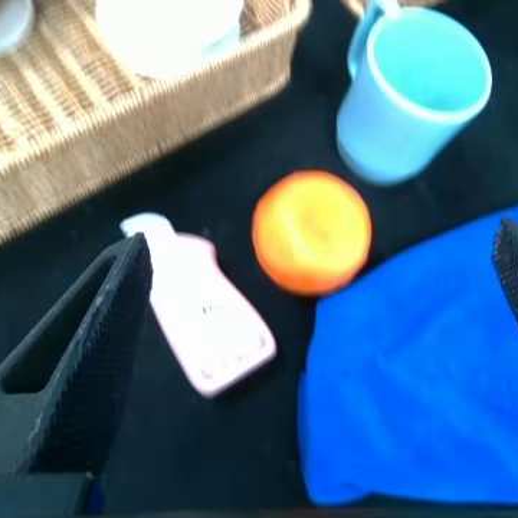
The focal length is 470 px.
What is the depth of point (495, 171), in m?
0.372
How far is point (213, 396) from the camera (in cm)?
27.6
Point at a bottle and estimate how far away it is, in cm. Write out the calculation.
Position in the image: (205, 311)
Edges: (148, 213), (242, 378)
Span in pixels = sqrt((242 - 148)^2 + (378 - 213)^2) = 190 px
Real span: about 11.6 cm
Distance = focal length * real span / span in pixels = 470 * 11.6 / 190 = 28.7 cm
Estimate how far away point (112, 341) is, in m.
0.094
